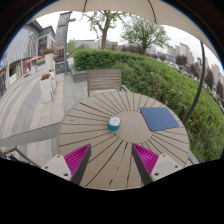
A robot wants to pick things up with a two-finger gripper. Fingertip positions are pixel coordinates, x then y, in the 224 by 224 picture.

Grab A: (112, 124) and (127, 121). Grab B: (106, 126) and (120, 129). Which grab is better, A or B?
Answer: B

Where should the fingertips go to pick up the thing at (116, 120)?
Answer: [[106, 123], [121, 125]]

